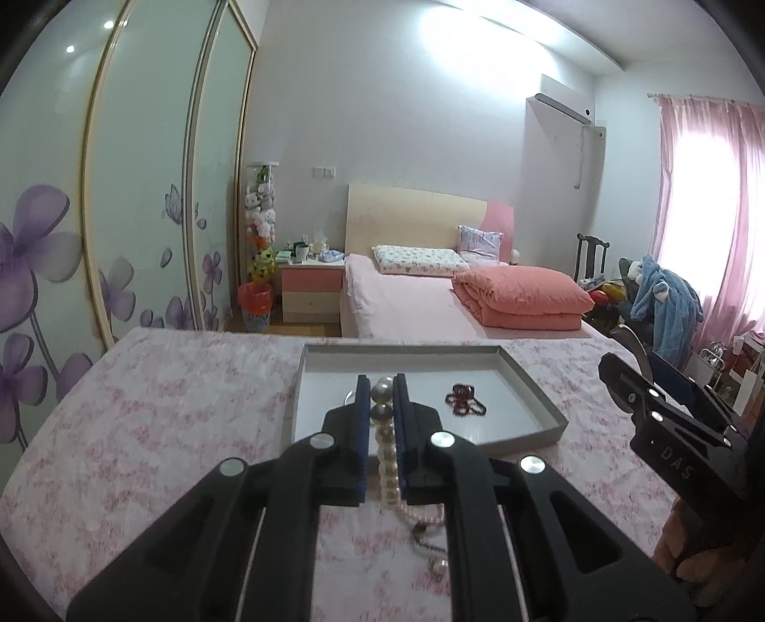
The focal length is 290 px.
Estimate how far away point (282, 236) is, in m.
2.206
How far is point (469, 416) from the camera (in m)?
0.358
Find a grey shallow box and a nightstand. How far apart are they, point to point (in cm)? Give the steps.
Grey shallow box: at (521, 419), depth ≈ 35.1 cm
Nightstand: at (311, 286), depth ≈ 205.2 cm
Offset across the image ≈ 76.3 cm
Depth offset = 205.2 − 35.1 = 170.1 cm
Total distance = √(offset across the image² + depth offset²) = √(76.3² + 170.1²) = 186.4 cm
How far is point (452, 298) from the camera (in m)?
1.671
